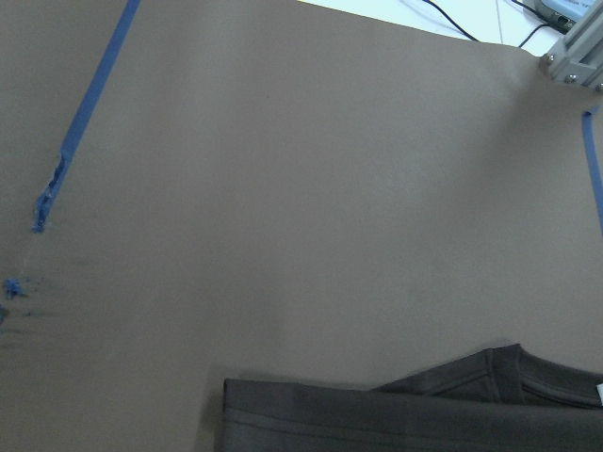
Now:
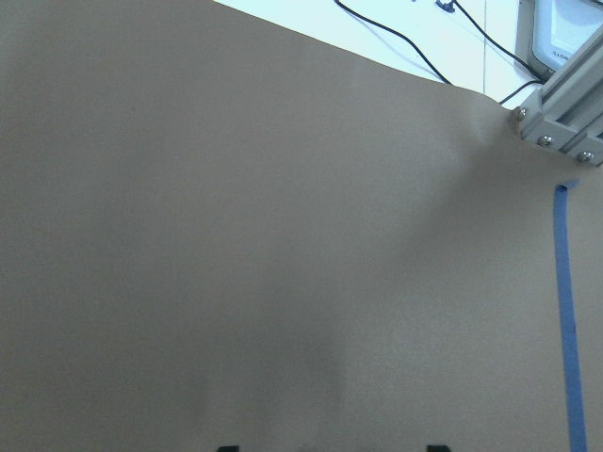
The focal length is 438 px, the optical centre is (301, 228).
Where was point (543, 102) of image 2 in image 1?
[567, 48]
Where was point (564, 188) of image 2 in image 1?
[589, 114]
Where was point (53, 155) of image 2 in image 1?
[226, 138]
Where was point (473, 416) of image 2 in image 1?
[548, 281]
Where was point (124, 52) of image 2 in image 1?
[246, 52]
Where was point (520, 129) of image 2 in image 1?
[550, 72]
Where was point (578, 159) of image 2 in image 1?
[596, 90]
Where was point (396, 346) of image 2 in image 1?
[488, 241]
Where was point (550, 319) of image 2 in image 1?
[592, 212]
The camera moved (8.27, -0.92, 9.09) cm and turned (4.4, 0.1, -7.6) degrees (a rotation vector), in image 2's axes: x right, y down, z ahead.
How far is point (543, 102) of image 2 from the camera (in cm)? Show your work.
Match in image 1: (567, 48)
Lens distortion: small
With the camera's turn undone = (567, 48) rotated by (-4.4, -0.1, 7.6) degrees = (578, 122)
Parallax in x = 578 - 543 = 35 px
Pixels from centre = 578 - 301 = 277 px
Depth = (focal length * move right - pixels from centre * move ahead) / parallax = (438 * 8.27 - 277 * 9.09) / 35 = (3622.26 - 2517.93) / 35 = 1104.33 / 35 = 31.6 cm
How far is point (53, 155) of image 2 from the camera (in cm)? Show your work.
Match in image 1: (226, 138)
Lens distortion: small
With the camera's turn undone = (226, 138) rotated by (-4.4, -0.1, 7.6) degrees = (236, 163)
Parallax in x = 236 - 53 = 183 px
Pixels from centre = 236 - 301 = -65 px
Depth = (focal length * move right - pixels from centre * move ahead) / parallax = (438 * 8.27 - (-65) * 9.09) / 183 = (3622.26 - (-590.85)) / 183 = 4213.11 / 183 = 23.0 cm
